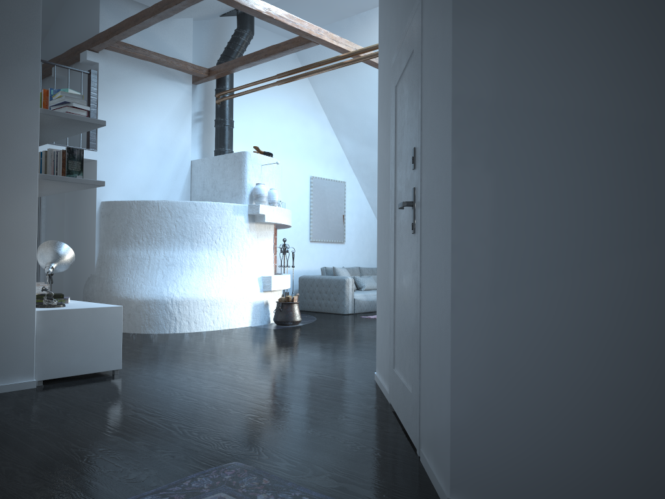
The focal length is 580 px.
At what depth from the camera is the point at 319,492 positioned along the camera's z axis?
2.12m

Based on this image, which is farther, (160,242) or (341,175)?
(341,175)

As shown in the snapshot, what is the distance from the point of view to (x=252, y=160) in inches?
303

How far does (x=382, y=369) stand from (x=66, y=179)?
2536mm

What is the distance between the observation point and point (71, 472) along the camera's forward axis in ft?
7.56

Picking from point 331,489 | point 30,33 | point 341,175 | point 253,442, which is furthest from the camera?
point 341,175

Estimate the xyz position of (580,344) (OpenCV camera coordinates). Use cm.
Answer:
(73, 28, 170)

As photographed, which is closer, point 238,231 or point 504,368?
point 504,368

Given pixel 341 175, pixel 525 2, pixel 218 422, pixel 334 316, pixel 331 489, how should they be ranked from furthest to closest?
pixel 341 175 → pixel 334 316 → pixel 218 422 → pixel 331 489 → pixel 525 2

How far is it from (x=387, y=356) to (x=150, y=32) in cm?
629

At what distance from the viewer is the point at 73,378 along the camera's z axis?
13.5 feet

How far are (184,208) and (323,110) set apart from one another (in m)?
4.52

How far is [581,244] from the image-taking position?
5.58 ft

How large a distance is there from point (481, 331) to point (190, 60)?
7.59 metres

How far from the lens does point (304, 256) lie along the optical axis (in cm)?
1038

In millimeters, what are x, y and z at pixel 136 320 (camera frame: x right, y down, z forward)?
(-2280, 825, 6683)

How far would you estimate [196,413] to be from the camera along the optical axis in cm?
320

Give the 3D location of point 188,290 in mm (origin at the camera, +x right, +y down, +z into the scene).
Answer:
(-1720, 483, 6857)

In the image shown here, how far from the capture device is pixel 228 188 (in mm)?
7811

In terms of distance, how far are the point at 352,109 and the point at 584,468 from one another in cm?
931

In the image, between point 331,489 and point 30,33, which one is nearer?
point 331,489

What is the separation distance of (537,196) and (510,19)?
1.93ft

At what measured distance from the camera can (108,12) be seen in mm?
7448
